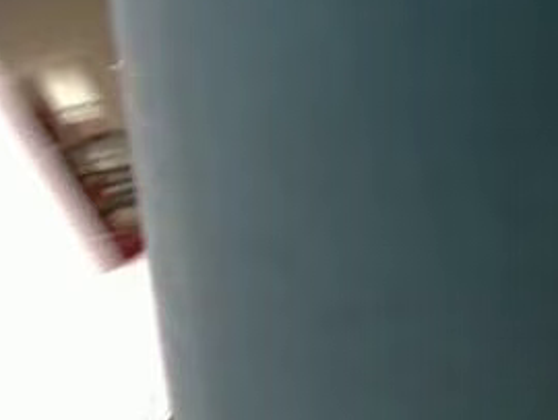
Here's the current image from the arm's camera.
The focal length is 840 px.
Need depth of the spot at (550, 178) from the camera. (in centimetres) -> That's 4 cm.
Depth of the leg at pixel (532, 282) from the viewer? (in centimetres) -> That's 4 cm.
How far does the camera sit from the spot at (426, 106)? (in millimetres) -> The camera is 40 mm from the spot at (426, 106).
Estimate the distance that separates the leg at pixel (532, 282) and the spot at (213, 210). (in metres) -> ~0.02 m
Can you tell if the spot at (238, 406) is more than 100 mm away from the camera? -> no
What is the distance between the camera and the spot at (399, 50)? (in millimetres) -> Close to 40 mm.
